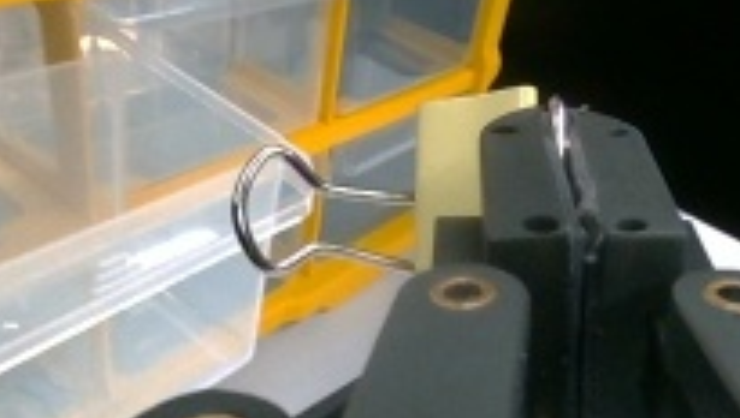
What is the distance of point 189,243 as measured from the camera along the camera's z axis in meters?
0.182

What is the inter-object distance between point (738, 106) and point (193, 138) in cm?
100.3

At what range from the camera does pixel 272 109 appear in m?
0.354

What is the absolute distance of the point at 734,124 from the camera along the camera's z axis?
1063mm

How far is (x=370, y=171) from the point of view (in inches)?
17.40

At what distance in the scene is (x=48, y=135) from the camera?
270 millimetres

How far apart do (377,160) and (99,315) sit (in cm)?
25.9

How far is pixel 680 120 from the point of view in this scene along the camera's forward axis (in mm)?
1114

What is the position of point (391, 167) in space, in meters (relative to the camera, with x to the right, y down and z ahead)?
(0.014, -0.024, 0.462)

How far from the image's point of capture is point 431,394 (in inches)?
2.53

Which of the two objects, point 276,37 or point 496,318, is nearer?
point 496,318

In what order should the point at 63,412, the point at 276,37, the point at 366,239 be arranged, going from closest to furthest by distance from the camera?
the point at 63,412 < the point at 276,37 < the point at 366,239

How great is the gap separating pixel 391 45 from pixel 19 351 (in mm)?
277

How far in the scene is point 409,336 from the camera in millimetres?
72

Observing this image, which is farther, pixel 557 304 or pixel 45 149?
pixel 45 149

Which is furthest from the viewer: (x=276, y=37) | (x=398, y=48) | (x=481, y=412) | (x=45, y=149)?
(x=398, y=48)

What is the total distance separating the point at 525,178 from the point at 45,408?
14.5 cm

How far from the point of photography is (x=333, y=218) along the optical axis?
435mm

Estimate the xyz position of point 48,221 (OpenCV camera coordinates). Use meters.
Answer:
(-0.106, 0.005, 0.285)

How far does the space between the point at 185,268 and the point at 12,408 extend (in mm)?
52

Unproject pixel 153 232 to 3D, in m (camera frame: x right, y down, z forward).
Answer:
(-0.045, 0.005, 0.175)

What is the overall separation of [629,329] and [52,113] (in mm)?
224
